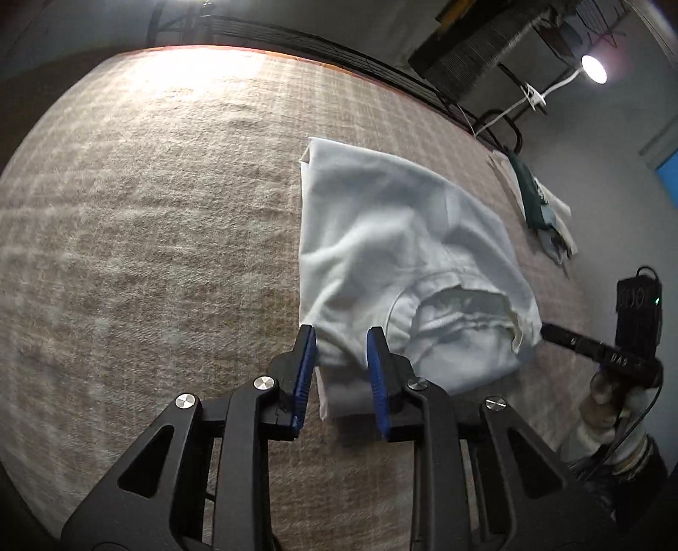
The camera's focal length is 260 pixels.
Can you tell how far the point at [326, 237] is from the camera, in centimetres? Roughly 16.6 centimetres
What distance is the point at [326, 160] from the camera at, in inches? Roughly 7.1 inches
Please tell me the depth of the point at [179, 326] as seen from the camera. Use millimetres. Roughly 125 millimetres
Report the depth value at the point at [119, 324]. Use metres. Roughly 0.109 metres
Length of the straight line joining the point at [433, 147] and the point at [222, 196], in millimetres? Roughly 316 millimetres
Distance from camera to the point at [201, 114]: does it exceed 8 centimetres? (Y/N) Y
